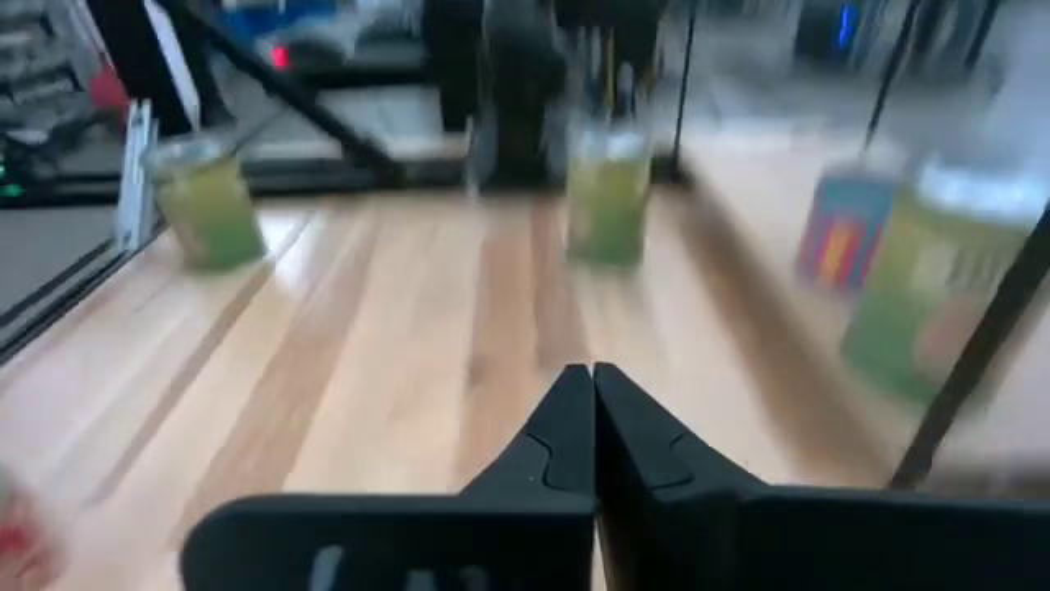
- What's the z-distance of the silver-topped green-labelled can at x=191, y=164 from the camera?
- Approximately 40.5 centimetres.
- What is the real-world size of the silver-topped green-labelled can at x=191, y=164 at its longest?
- Approximately 10.9 centimetres.
